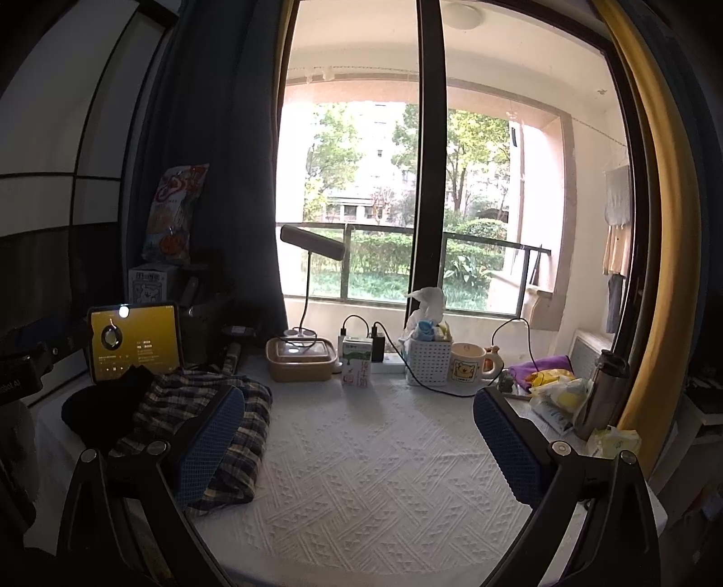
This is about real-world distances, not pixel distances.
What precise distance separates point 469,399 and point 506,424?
0.540 m

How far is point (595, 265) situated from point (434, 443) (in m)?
2.296

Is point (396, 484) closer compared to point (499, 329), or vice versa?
point (396, 484)

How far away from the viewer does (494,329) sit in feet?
7.014

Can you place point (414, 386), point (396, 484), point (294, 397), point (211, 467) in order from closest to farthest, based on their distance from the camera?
point (211, 467) < point (396, 484) < point (294, 397) < point (414, 386)

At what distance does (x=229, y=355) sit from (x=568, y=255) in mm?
2409

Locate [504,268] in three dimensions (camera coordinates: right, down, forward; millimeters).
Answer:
(1239, -346, 2117)

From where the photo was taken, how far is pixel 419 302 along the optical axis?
72.2 centimetres

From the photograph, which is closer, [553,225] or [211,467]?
[211,467]

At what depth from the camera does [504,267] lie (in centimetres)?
211.3

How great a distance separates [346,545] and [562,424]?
0.456 m

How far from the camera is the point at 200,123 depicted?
0.594 metres

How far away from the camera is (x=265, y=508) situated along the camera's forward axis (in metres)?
0.285

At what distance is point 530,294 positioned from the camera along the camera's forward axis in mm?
2045

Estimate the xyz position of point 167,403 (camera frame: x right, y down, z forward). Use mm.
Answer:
(-316, 158, 369)

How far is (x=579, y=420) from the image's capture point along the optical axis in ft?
1.234

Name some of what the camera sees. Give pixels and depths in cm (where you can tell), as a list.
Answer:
- black cloth (104, 407)
- pants (249, 429): 38.2 cm
- steel flask (603, 393)

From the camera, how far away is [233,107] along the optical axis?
0.501m
